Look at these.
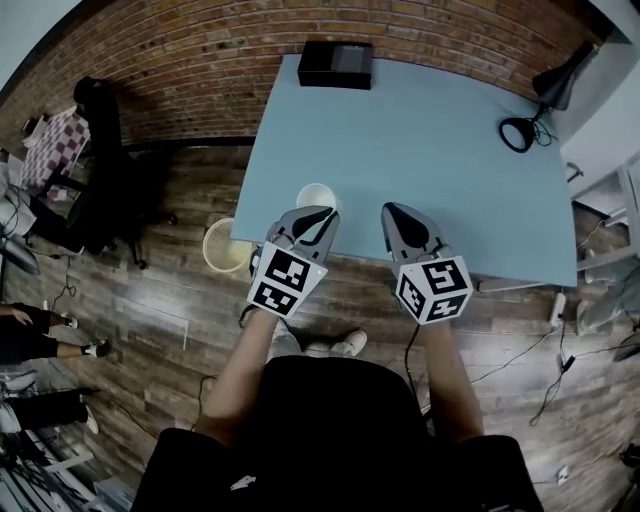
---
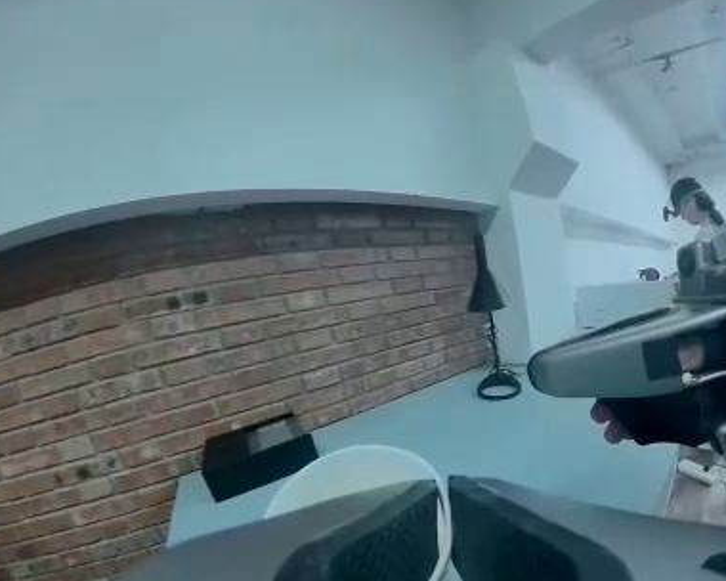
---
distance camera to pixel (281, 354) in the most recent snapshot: 829 mm
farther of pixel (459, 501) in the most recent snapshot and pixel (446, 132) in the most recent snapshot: pixel (446, 132) in the most recent snapshot
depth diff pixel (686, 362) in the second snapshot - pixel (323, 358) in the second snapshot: -802 mm
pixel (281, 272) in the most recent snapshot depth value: 860 mm
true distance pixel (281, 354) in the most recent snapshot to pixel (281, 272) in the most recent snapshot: 234 mm
